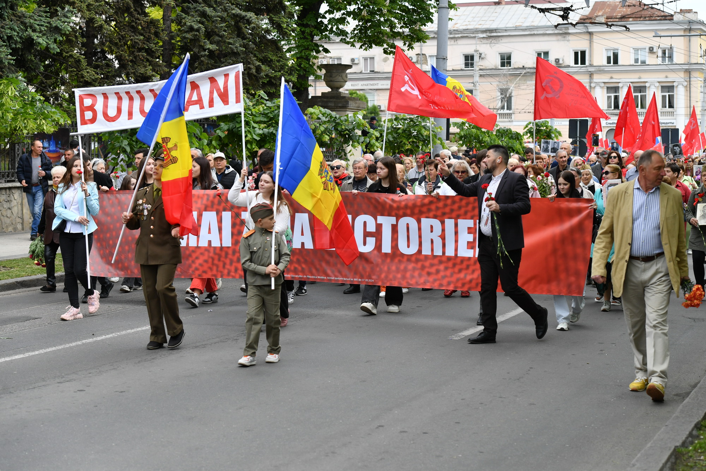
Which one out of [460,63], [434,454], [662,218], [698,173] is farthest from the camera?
[460,63]

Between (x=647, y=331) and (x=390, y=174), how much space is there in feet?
16.0

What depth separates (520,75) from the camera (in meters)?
73.8

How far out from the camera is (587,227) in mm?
9750

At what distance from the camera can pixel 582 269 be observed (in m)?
9.59

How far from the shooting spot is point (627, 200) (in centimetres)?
653

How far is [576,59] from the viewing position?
241 ft

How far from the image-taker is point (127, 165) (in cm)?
1650

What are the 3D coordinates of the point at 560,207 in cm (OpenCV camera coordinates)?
(241, -32, 983)

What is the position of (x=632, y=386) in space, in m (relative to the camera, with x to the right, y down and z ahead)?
(2.17, 1.17, 6.59)

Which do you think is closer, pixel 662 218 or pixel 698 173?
pixel 662 218

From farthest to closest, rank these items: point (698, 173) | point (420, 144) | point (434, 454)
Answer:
point (698, 173)
point (420, 144)
point (434, 454)

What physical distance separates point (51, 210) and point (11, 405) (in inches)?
214

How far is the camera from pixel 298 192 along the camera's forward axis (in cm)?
817

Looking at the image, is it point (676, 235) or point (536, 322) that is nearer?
point (676, 235)

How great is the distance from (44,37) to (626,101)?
1594 centimetres

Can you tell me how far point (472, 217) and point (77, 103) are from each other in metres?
4.84

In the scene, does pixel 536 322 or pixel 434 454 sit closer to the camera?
pixel 434 454

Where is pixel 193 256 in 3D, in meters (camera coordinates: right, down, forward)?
(-2.04, 0.27, 10.86)

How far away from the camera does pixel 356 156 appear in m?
23.1

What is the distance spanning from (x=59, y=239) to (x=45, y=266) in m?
2.49

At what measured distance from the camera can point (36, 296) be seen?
1155cm

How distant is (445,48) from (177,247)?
11631mm
